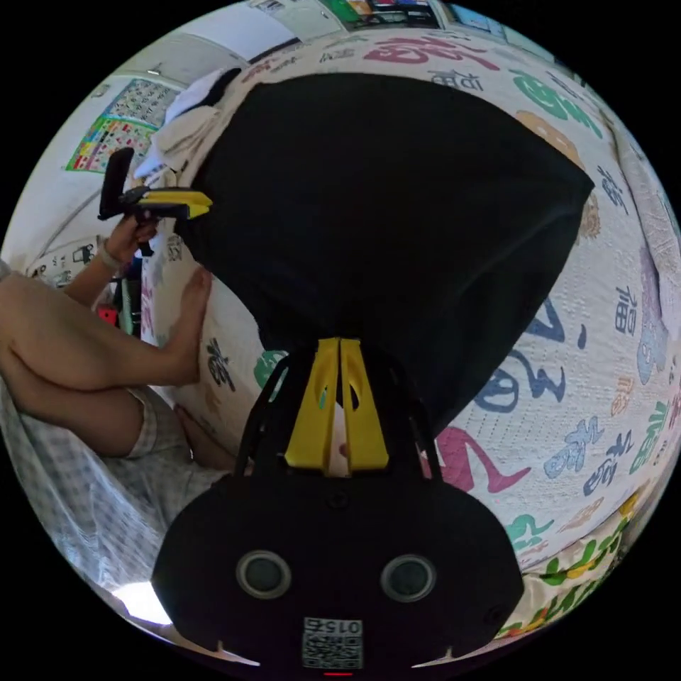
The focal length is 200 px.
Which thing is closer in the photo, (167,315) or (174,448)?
(174,448)

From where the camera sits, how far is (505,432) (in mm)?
133

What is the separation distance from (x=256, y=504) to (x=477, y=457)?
7.77 inches

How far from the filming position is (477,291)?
5.04 inches

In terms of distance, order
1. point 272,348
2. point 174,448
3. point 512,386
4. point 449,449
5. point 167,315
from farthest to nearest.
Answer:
point 167,315
point 174,448
point 272,348
point 449,449
point 512,386

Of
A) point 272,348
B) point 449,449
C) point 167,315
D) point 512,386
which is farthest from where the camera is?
point 167,315

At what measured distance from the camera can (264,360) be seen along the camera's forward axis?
22.1 cm

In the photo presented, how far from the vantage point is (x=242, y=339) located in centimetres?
23.4

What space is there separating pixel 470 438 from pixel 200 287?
42.4 cm

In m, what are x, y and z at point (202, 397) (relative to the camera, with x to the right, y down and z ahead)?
(-0.277, 0.102, 0.338)

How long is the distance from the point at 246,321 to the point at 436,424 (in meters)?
0.232

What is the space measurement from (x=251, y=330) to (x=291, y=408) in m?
0.176

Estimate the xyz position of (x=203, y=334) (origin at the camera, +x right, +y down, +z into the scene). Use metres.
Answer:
(-0.231, -0.021, 0.290)

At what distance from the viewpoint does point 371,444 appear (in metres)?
0.064

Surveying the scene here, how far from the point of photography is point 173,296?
33.0 cm

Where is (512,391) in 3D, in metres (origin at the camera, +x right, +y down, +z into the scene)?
(0.145, 0.037, 0.127)

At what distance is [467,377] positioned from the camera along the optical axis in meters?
0.141

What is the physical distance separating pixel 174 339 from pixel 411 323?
39.3 cm

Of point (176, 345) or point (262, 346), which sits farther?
point (176, 345)

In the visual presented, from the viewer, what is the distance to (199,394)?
34.4cm

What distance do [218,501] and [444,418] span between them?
17.0 centimetres

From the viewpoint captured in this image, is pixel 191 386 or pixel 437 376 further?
pixel 191 386

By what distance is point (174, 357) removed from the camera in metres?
0.287
